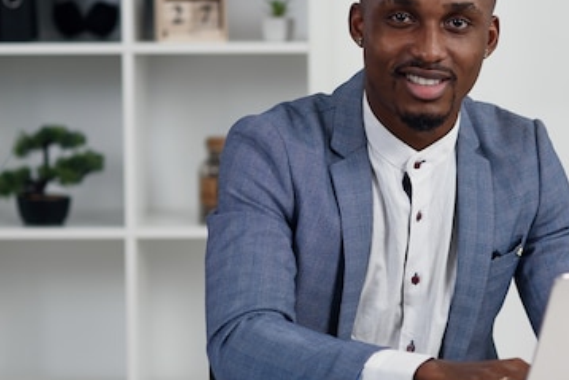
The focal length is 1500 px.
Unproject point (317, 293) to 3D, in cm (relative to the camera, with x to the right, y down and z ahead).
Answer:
(5, 15, 214)

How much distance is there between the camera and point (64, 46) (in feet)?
11.4

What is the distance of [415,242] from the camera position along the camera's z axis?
7.22ft

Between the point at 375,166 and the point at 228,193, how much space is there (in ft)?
0.80

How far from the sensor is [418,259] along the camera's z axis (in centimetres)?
221

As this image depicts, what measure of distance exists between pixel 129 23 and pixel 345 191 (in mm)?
1448

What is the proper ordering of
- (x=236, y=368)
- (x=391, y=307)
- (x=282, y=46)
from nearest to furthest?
(x=236, y=368) < (x=391, y=307) < (x=282, y=46)

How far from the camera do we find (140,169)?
358cm

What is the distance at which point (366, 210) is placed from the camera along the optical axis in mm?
2140

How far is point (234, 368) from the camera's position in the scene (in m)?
1.87

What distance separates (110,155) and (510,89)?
100 cm

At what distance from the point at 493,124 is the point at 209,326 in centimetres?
59

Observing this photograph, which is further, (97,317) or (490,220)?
(97,317)

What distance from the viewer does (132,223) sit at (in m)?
3.49

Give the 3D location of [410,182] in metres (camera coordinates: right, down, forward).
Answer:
(0.19, -0.01, 2.21)

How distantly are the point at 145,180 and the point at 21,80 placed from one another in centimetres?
40

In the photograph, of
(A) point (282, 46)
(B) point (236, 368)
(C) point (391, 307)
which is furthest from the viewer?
(A) point (282, 46)

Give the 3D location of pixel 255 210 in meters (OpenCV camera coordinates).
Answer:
(-0.04, 0.03, 2.08)

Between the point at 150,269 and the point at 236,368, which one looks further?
the point at 150,269

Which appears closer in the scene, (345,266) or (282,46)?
(345,266)

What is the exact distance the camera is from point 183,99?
3.73 meters

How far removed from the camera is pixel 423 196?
221 centimetres

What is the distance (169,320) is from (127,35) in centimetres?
75
